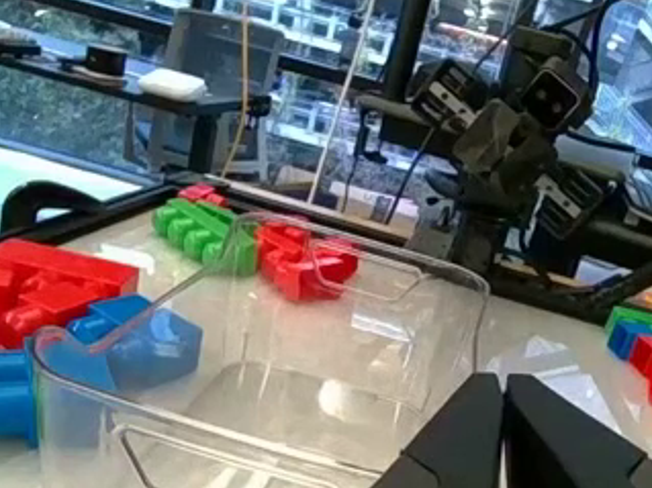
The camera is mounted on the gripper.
nearer to lens (the spot at pixel (342, 458) / the spot at pixel (626, 468))	spot at pixel (626, 468)
depth reading for the spot at pixel (193, 227) (inches)	25.3
lens-to-spot at pixel (184, 391) distance (inches)	16.2
